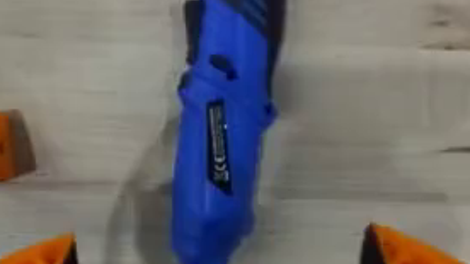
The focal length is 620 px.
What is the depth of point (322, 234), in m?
0.384
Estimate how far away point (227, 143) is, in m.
0.335
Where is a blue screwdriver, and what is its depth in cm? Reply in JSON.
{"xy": [235, 17], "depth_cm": 33.2}
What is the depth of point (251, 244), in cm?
38.5
